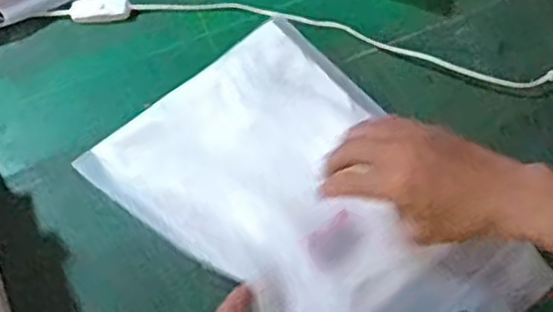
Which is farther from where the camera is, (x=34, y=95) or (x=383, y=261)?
(x=34, y=95)

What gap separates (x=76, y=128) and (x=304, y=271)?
27.1cm

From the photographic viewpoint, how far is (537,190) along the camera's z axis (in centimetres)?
47.8

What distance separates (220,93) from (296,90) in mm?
72

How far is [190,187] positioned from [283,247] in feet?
0.32

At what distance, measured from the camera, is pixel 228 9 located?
0.73m

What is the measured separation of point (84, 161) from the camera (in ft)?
2.16

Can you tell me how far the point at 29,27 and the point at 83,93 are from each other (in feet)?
0.29

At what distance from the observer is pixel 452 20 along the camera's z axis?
705mm

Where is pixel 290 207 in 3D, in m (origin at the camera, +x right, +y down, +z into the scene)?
(0.013, 0.043, 0.613)

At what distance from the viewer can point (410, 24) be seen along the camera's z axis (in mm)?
705

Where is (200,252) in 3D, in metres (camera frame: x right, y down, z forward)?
(-0.058, 0.075, 0.584)

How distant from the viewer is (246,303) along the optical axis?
550 mm

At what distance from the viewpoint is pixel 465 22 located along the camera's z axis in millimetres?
701

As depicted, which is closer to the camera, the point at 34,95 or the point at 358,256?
the point at 358,256

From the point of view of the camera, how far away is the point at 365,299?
0.58m

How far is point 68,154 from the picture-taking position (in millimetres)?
694

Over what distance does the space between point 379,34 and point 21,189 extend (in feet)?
1.20

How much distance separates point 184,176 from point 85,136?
12.7 centimetres

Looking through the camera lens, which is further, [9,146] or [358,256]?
[9,146]

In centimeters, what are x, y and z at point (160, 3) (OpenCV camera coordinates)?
(-11.9, -15.9, 74.3)
